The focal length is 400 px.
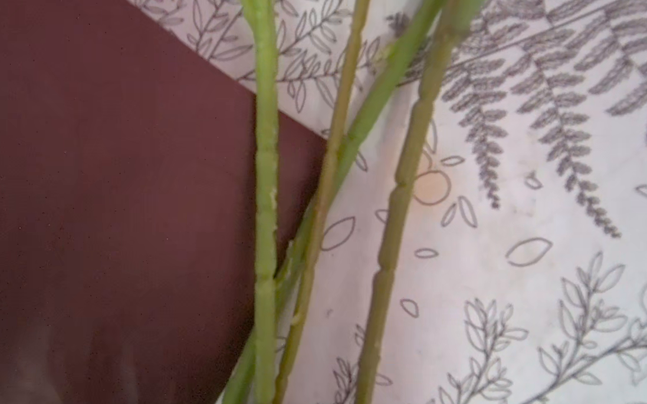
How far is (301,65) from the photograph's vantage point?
9.9 cm

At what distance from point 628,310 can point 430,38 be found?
0.250 ft

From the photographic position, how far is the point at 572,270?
0.10 meters

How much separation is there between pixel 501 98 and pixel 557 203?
27 mm

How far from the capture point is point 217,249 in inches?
3.73

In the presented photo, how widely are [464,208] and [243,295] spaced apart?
0.06 meters

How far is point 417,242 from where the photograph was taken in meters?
0.10

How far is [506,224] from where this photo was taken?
10.3 centimetres

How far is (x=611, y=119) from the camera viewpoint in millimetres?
105

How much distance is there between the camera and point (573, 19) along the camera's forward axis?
0.10 m

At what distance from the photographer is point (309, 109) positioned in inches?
3.89

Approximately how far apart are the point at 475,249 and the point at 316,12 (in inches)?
2.61

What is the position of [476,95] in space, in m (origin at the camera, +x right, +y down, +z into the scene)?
(0.035, -0.023, 0.102)

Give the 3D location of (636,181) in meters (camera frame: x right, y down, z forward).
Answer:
(0.072, -0.004, 0.105)

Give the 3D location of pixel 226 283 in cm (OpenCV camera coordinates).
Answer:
(-2.5, 1.9, 9.5)

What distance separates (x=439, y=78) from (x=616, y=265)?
59mm

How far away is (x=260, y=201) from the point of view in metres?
0.09
